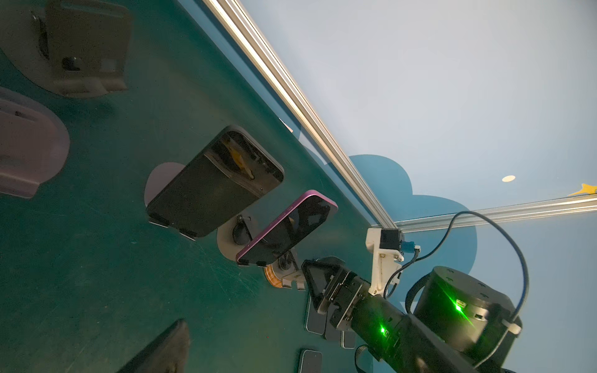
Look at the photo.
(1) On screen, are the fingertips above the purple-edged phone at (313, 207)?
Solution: no
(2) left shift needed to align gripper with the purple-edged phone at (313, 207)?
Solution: no
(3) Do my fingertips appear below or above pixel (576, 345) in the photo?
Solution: above
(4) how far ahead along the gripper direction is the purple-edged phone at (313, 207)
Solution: around 16.5 centimeters
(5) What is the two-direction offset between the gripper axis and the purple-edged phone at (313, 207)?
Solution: right 2.7 centimeters, down 2.8 centimeters
